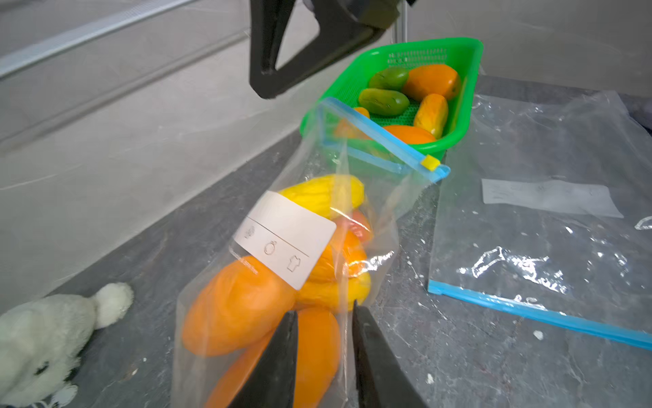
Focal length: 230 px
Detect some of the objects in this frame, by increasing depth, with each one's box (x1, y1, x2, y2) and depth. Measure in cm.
- orange mango: [383, 125, 437, 144]; 35.0 cm
- orange mango: [414, 94, 449, 140]; 40.2 cm
- green plastic basket: [320, 38, 483, 159]; 47.1 cm
- orange mango: [401, 64, 461, 102]; 47.7 cm
- green mango: [358, 88, 410, 116]; 49.5 cm
- green mango: [368, 67, 409, 91]; 50.3 cm

